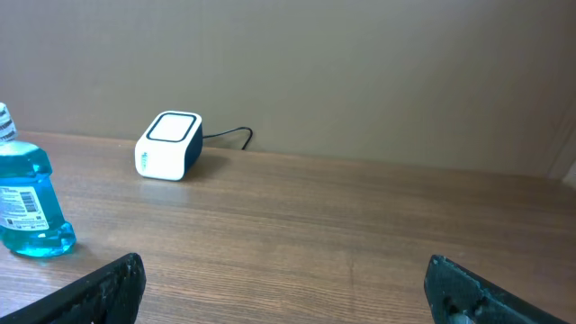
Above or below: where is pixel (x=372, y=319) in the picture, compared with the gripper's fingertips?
In the picture, pixel (x=372, y=319) is below the gripper's fingertips.
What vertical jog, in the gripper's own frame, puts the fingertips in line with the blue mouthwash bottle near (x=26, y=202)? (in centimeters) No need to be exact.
Go 9 centimeters down.
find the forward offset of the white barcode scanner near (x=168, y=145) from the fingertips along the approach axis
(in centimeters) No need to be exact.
Looks like 39 centimeters.
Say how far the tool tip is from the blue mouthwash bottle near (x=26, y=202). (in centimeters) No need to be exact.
34 centimeters from the fingertips.
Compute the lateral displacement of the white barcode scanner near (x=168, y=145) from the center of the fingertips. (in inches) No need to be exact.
That's 8 inches to the left.
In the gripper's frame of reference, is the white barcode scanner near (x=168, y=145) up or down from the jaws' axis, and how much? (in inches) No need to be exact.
It's 4 inches down.
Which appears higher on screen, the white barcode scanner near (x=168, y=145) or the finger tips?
In the camera image, the white barcode scanner near (x=168, y=145) appears higher than the finger tips.
